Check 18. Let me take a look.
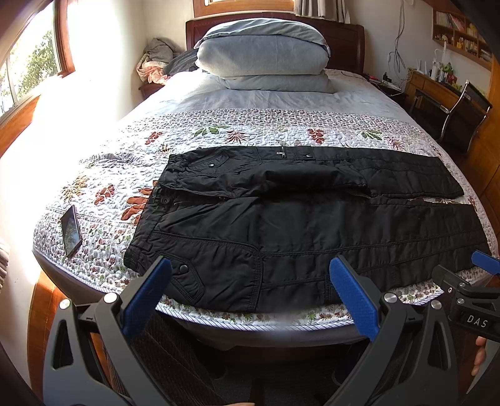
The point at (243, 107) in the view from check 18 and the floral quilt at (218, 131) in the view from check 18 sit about 26.5 centimetres from each other.
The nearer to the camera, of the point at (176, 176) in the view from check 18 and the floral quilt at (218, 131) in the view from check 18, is the point at (176, 176) in the view from check 18.
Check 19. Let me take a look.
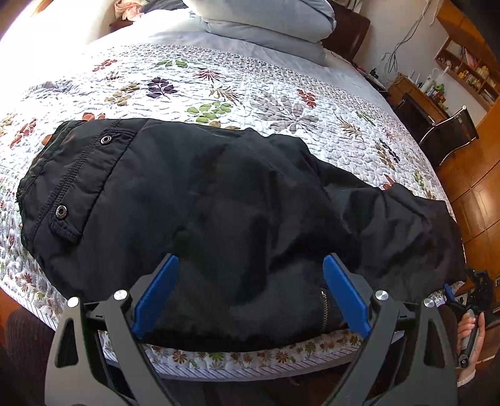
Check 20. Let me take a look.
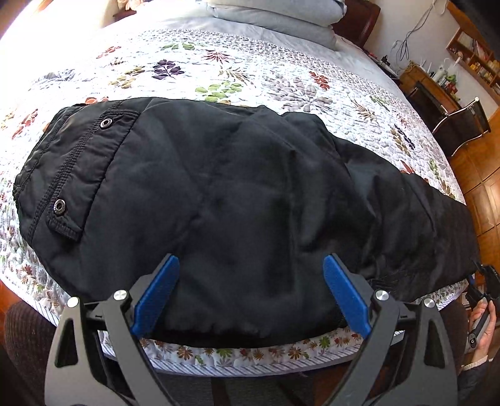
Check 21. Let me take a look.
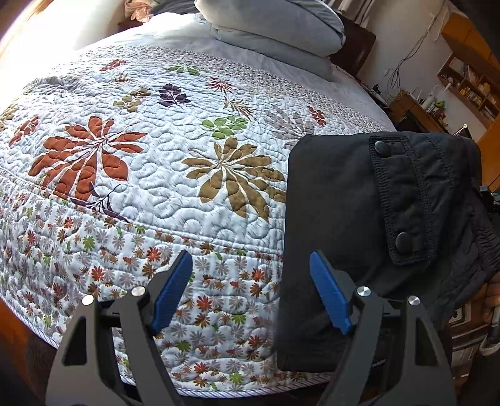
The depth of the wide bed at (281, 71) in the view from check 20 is 40.2 centimetres.
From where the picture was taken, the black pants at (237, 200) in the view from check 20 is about 14.7 centimetres away.
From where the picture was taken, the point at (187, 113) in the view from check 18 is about 81.0 centimetres away.
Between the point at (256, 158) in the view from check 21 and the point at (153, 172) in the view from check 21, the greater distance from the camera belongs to the point at (256, 158) in the view from check 21.
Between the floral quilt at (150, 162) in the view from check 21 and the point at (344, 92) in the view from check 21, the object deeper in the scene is the point at (344, 92) in the view from check 21.
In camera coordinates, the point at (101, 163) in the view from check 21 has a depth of 18.5 centimetres.
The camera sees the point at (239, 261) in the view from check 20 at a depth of 13.6 centimetres.
